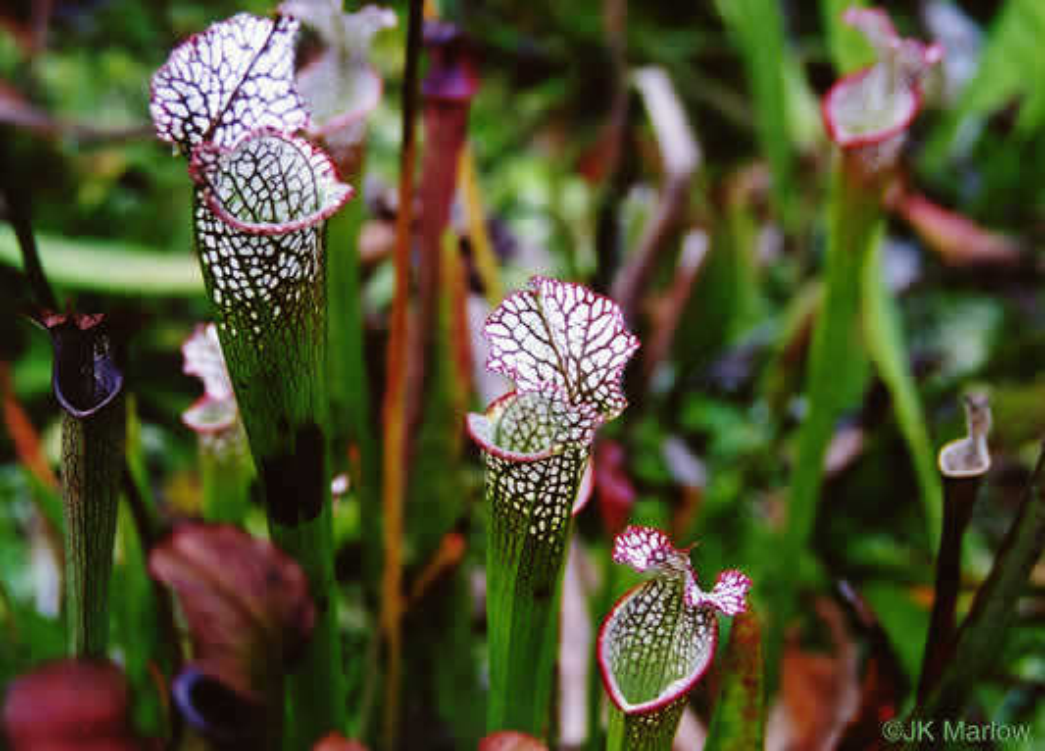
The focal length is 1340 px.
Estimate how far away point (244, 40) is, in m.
0.505
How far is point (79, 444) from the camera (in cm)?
48.2
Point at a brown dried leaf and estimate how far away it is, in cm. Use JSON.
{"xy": [236, 604], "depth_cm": 44.2}
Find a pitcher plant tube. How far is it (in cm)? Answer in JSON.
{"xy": [269, 291], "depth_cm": 48.4}
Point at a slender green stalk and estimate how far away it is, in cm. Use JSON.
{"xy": [832, 342], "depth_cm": 72.6}
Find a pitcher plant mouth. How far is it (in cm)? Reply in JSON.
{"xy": [661, 624], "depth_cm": 51.5}
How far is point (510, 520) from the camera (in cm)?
51.0
